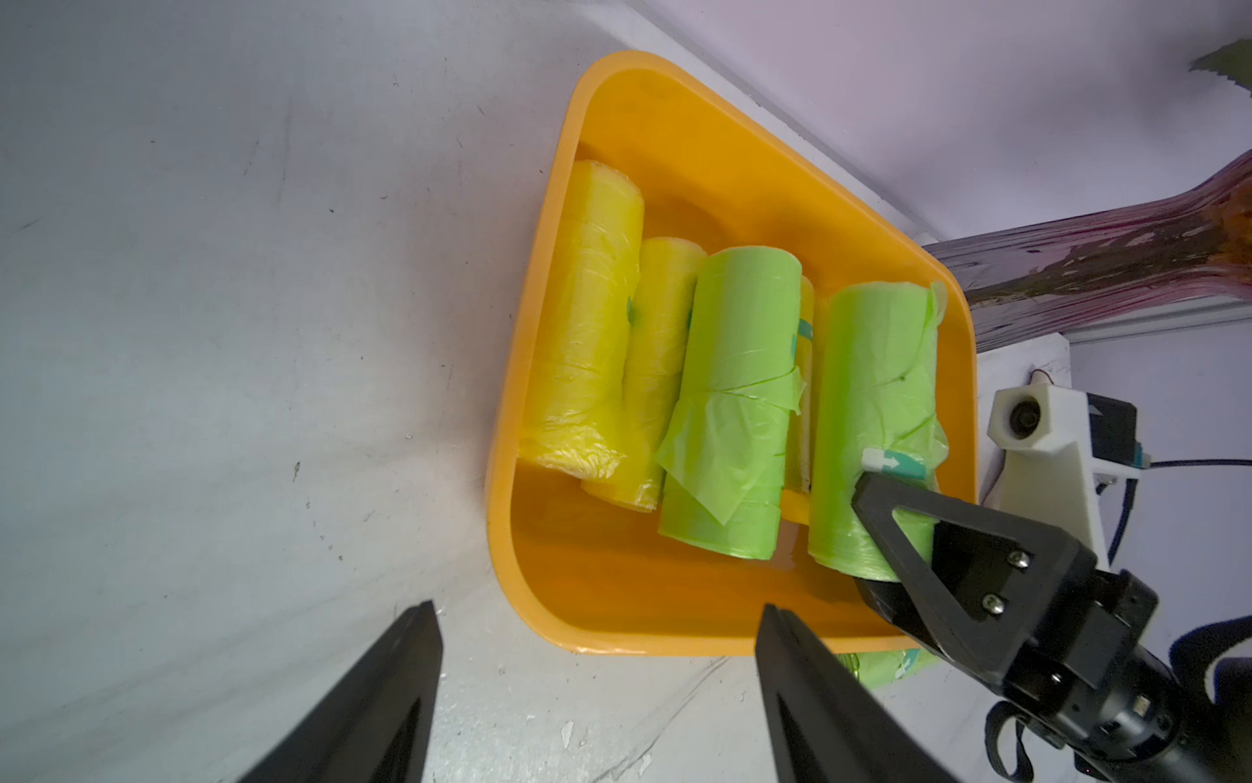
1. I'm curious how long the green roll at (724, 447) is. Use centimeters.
12.5
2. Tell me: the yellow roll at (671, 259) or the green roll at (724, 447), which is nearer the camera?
green roll
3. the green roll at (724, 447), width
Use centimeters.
5.2
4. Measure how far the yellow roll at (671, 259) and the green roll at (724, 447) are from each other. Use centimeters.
9.9
